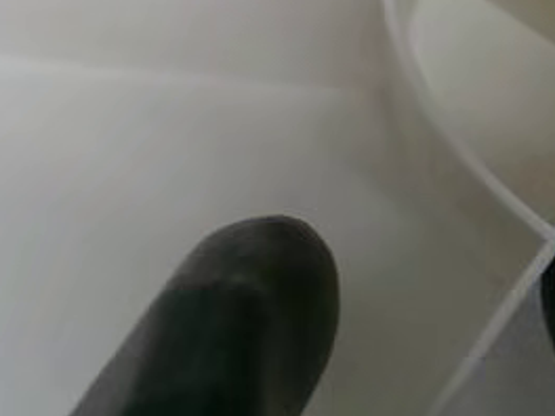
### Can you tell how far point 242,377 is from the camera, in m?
0.066m

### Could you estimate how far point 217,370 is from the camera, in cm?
6.6cm

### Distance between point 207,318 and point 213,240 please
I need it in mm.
22mm

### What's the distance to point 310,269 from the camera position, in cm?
8.8cm

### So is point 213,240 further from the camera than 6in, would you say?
No

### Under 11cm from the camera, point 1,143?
No

